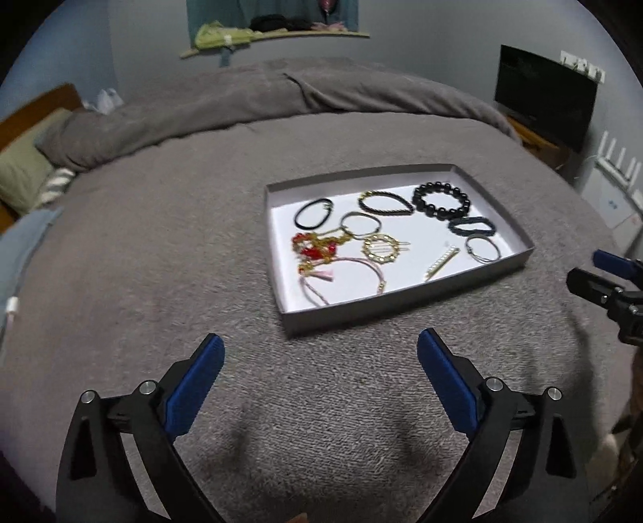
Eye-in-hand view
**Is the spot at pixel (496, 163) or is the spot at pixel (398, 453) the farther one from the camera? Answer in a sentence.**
The spot at pixel (496, 163) is the more distant one.

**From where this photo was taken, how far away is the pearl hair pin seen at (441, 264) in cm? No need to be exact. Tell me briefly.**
Close to 24 centimetres.

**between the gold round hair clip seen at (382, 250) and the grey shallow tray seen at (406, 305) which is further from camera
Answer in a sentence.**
It's the gold round hair clip.

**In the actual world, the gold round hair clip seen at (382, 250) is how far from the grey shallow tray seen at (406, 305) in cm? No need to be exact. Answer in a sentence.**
It comes to 8 centimetres.

